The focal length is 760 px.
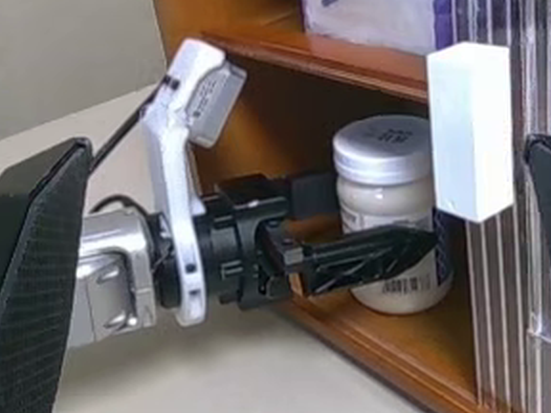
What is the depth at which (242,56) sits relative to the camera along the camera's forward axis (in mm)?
429

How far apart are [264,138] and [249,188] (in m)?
0.090

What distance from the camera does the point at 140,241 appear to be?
33.5 centimetres

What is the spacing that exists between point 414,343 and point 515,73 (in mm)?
174

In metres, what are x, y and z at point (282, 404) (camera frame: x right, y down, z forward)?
(0.003, 0.097, 0.390)

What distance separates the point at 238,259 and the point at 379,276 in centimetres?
6.6

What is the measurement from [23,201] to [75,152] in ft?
0.061

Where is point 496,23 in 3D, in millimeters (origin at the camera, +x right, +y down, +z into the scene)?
(71, -59, 240)

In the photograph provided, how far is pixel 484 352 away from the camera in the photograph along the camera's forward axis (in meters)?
0.322

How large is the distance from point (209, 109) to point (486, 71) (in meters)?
0.128

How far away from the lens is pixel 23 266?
79 mm

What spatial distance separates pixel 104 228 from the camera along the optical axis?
1.116ft

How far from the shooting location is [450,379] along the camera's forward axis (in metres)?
0.353

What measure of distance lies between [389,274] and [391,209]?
3.0cm

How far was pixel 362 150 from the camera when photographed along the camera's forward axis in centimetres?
35.6

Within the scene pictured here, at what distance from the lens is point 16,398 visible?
7.7 centimetres

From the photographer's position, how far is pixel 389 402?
377mm

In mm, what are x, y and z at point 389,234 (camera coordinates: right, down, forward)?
(52, 12, 355)
